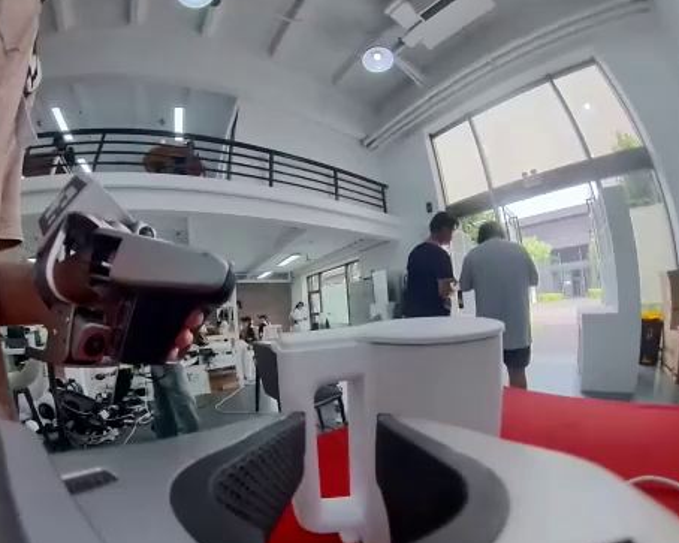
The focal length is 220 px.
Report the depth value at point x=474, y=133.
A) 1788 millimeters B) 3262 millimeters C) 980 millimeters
B
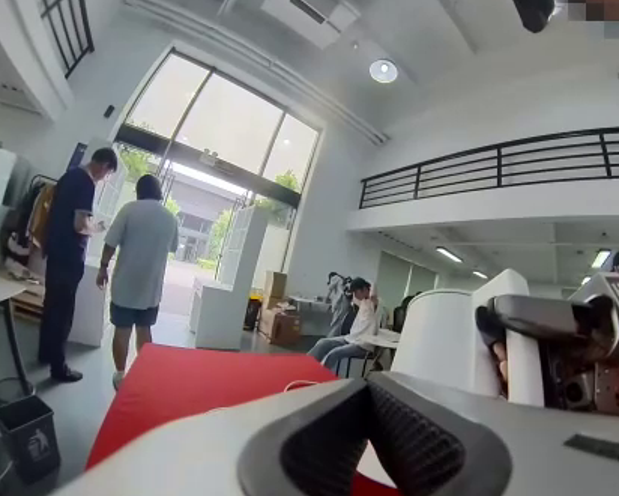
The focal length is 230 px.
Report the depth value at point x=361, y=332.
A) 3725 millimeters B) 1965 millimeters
B
